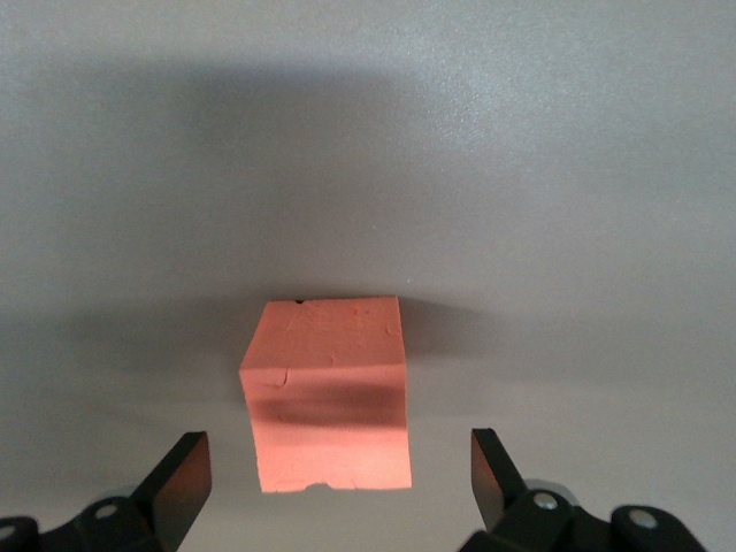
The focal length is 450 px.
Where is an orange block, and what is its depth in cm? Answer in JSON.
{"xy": [328, 392], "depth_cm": 16.4}
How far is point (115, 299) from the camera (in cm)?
22.2
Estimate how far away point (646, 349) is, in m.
0.234
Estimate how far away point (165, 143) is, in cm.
19.5
